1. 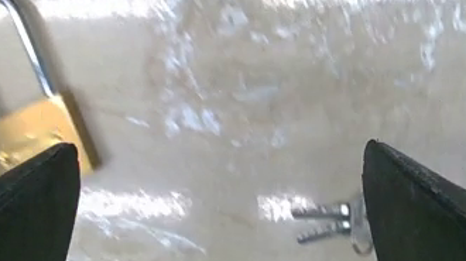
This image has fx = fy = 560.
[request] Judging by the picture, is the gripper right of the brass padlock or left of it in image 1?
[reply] Right.
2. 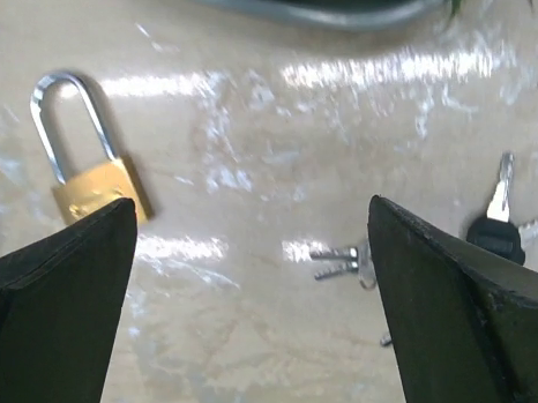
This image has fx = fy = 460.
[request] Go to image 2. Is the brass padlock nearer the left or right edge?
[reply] Left.
